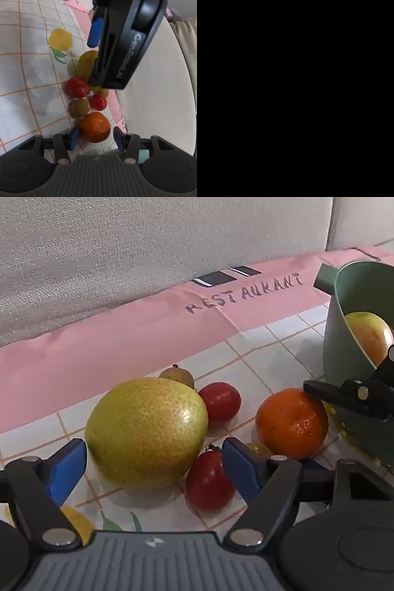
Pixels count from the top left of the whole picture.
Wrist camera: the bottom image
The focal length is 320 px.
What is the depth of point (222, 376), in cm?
23.7
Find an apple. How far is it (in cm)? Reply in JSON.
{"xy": [368, 337], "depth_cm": 19.0}
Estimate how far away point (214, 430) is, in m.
0.207
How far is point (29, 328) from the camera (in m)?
0.288
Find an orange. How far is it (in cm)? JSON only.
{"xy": [292, 423], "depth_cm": 17.2}
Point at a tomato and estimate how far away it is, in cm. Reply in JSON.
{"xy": [220, 400], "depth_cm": 19.7}
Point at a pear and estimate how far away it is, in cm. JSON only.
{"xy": [146, 431], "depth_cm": 15.0}
